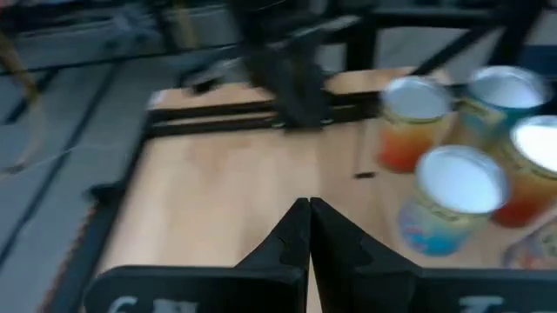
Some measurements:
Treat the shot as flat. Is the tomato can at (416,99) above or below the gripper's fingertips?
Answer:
The tomato can at (416,99) appears above the gripper's fingertips in the shot.
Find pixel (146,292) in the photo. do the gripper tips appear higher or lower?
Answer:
In the photo, the gripper tips appear higher than pixel (146,292).
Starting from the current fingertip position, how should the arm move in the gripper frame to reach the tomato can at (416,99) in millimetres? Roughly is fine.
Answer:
Go 133 millimeters right, 13 millimeters up and 205 millimeters forward.
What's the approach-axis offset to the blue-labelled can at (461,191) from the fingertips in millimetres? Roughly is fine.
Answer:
Looks like 111 millimeters.
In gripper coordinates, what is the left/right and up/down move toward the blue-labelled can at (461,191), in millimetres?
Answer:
The sideways and vertical offset from the gripper's axis to the blue-labelled can at (461,191) is 138 millimeters right and 48 millimeters down.
